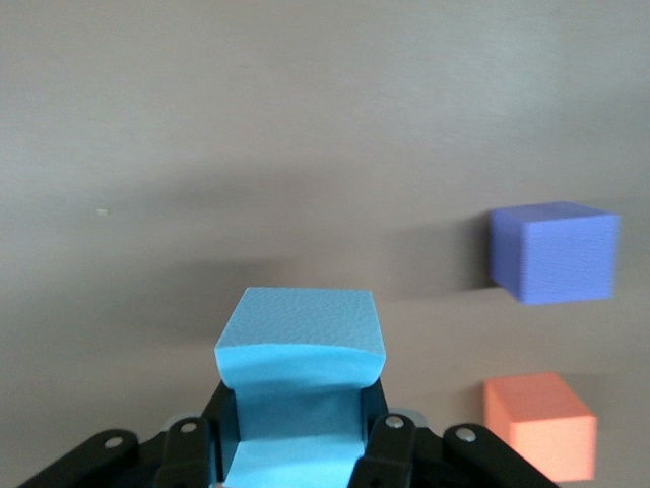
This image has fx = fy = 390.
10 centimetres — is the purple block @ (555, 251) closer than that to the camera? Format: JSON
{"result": false}
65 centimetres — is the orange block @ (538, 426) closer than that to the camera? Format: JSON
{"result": true}
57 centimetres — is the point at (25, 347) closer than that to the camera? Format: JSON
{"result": true}
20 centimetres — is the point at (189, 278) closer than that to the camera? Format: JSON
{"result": false}
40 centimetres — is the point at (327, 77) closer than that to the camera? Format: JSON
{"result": true}
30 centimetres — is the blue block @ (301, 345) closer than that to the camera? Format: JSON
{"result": true}
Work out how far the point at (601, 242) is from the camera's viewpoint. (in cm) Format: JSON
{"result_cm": 25.8}
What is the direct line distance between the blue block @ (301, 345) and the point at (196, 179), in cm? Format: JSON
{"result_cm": 22.7}
